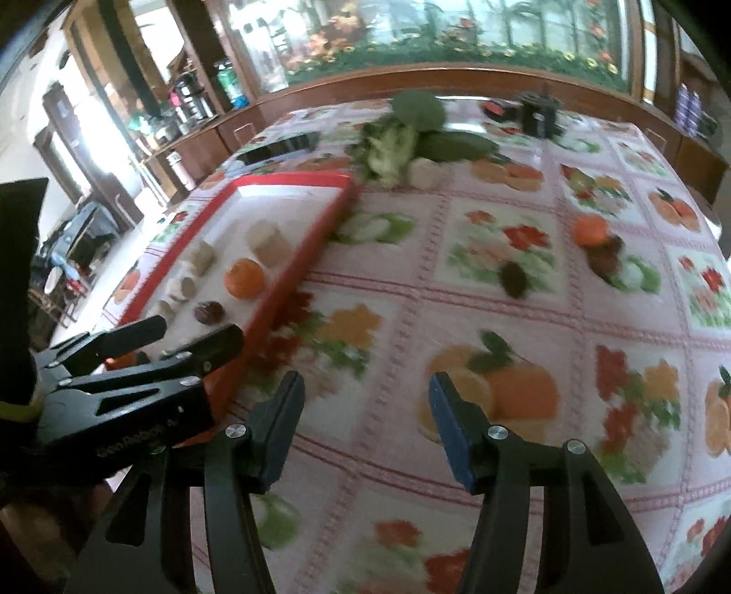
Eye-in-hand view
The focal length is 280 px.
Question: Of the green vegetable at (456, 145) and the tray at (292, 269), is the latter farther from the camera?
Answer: no

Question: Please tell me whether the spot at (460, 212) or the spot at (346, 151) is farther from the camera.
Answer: the spot at (346, 151)

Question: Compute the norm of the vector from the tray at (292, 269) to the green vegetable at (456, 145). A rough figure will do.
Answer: 10 in

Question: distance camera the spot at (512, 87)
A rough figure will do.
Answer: 29 in

